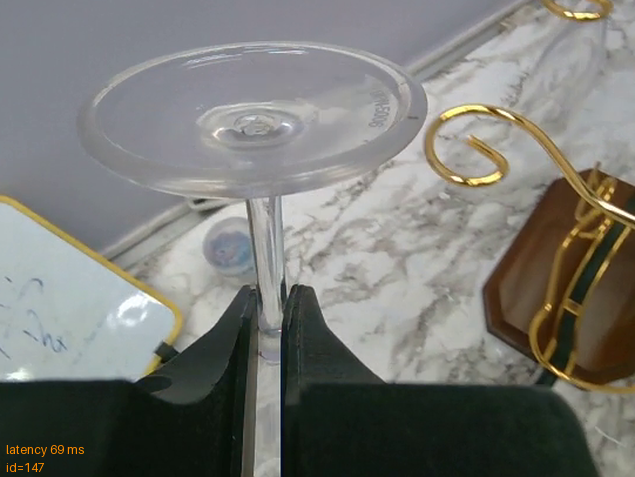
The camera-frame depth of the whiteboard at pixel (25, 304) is 39.2 cm.
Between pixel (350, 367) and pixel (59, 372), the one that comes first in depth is pixel (350, 367).
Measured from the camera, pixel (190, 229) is 52.5 cm away.
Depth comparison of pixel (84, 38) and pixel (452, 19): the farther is pixel (452, 19).
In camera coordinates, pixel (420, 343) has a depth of 43.3 cm.
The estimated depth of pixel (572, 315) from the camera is 39.2 cm.
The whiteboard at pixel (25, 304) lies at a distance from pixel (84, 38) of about 23.2 cm.
